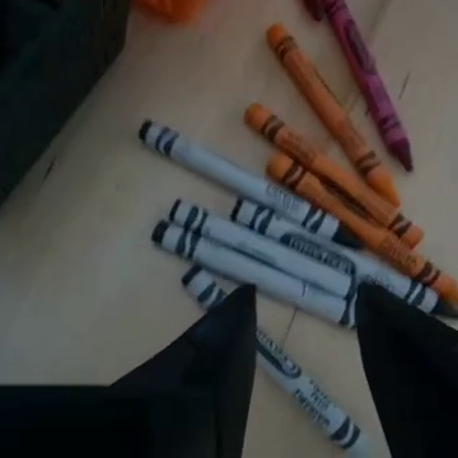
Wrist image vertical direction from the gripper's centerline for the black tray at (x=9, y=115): Up.
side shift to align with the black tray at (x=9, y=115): Left 7.8 cm.
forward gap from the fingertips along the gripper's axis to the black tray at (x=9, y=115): 1.4 cm.
